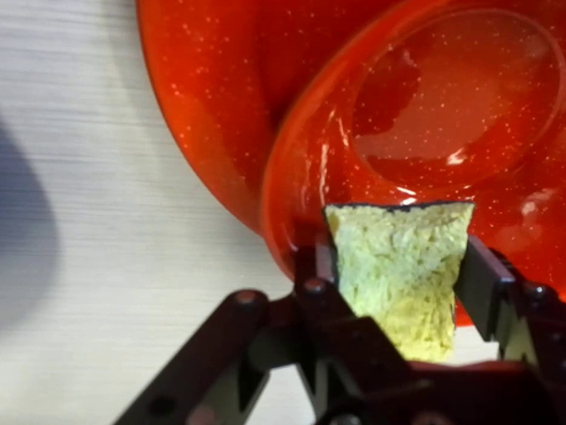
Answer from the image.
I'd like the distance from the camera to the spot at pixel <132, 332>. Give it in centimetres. Depth: 31.4 centimetres.
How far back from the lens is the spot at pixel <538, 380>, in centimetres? That's 8.2 centimetres.
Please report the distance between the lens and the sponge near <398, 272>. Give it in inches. I'd say 6.0 inches.
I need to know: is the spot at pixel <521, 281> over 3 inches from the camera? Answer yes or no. yes
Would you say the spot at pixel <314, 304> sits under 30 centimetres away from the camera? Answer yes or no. yes
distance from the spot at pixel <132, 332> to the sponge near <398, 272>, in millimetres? Just about 224 millimetres.
